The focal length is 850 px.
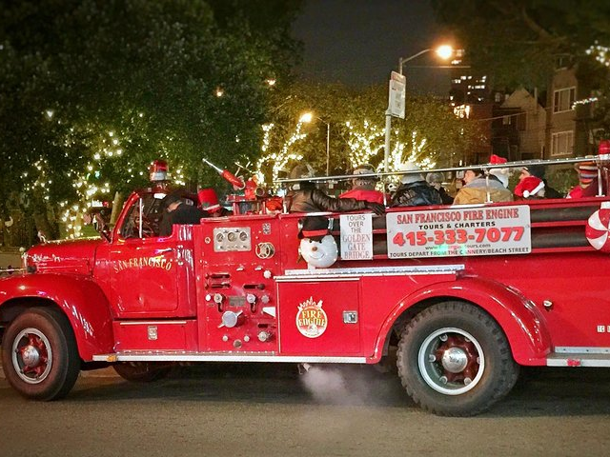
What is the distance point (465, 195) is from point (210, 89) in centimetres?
344

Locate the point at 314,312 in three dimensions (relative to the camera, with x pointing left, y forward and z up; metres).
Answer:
(-0.08, 7.80, -0.78)

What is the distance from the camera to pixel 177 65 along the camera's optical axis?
8.02m

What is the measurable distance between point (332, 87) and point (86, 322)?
27142mm

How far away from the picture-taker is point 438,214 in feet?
24.6

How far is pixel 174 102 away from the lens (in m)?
9.49

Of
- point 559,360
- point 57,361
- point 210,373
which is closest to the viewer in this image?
point 559,360

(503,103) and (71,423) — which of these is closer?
(71,423)

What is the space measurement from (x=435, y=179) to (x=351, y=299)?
2026 mm

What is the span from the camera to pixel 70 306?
870cm

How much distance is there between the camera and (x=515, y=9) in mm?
5973

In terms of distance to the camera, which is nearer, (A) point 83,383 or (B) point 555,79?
(B) point 555,79

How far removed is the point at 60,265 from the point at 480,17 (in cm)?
545

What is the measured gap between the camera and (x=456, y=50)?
22.9ft

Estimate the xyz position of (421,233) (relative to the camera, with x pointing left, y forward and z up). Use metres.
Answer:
(-1.05, 7.57, -0.05)

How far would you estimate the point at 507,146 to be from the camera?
13.1 meters

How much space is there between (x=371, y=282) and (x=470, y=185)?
4.59 feet

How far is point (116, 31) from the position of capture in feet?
23.4

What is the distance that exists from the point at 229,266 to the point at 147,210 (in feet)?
4.56

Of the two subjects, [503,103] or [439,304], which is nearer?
[439,304]

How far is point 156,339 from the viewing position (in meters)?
8.60

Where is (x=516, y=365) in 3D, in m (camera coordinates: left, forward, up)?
(-1.81, 7.24, -1.18)

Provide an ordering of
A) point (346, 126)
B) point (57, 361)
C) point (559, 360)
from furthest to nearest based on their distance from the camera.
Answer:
point (346, 126)
point (57, 361)
point (559, 360)
